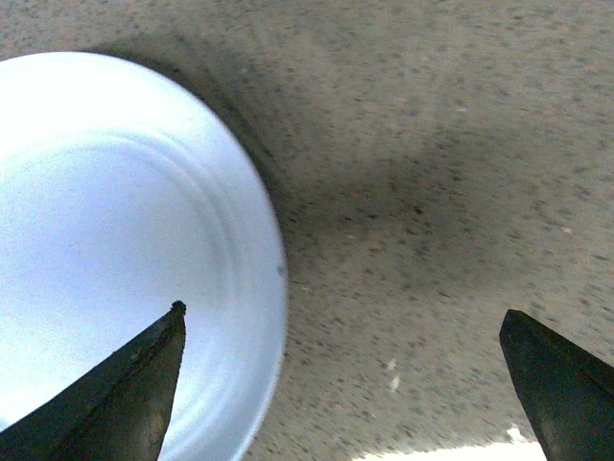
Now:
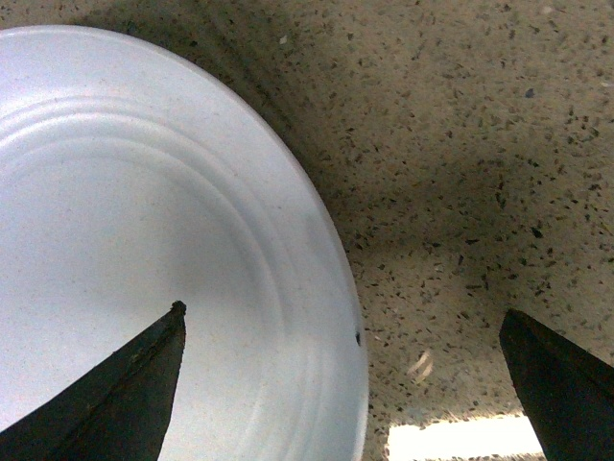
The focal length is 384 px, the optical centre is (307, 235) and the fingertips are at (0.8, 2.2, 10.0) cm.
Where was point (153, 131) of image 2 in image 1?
[142, 130]
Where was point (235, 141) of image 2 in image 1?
[202, 139]
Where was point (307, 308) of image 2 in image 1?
[251, 263]
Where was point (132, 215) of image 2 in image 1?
[123, 194]
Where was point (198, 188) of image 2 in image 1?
[173, 174]
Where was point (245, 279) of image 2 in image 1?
[206, 242]
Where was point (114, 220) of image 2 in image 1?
[108, 199]
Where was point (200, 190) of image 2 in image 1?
[174, 175]
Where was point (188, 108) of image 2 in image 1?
[170, 113]
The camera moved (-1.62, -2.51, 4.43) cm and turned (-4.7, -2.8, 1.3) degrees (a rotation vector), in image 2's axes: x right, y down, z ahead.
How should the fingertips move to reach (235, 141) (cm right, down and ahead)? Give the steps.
Match in image 1: (202, 139)
Lens distortion: small
Without the rotation = (202, 139) rotated by (4.7, 2.8, -1.3) degrees = (217, 108)
Parallax in y = 108 - 141 = -33 px
Pixels from centre = 108 - 235 = -127 px
Depth = (focal length × move down - pixels from centre × move ahead) / parallax = (384 × (-2.51) - (-127) × 4.43) / (-33) = (-963.84 - (-562.61)) / (-33) = -401.23 / (-33) = 12.2 cm
Right of the camera = (x - centre x) × depth / focal length = (235 - 307) × 12.2 / 384 = -2.3 cm
Down from the camera = (y - centre y) × depth / focal length = (141 - 235) × 12.2 / 384 = -3.0 cm
From the fingertips = (right, down, depth) - fingertips = (-2.3, -3.0, 12.2) - (0.8, 2.2, 10.0) = (-3.1, -5.2, 2.2) cm
Would closing now pinch that exact spot? no
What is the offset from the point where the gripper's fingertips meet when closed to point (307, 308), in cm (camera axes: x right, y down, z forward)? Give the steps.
Match in image 1: (251, 263)
Lens distortion: small
Without the rotation = (251, 263) rotated by (4.7, 2.8, -1.3) degrees = (270, 232)
Parallax in y = 232 - 308 = -76 px
Pixels from centre = 232 - 235 = -3 px
Depth = (focal length × move down - pixels from centre × move ahead) / parallax = (384 × (-2.51) - (-3) × 4.43) / (-76) = (-963.84 - (-13.29)) / (-76) = -950.55 / (-76) = 12.5 cm
Right of the camera = (x - centre x) × depth / focal length = (307 - 307) × 12.5 / 384 = 0.0 cm
Down from the camera = (y - centre y) × depth / focal length = (308 - 235) × 12.5 / 384 = 2.4 cm
From the fingertips = (right, down, depth) - fingertips = (0.0, 2.4, 12.5) - (0.8, 2.2, 10.0) = (-0.8, 0.2, 2.5) cm
Would closing now pinch that exact spot? no
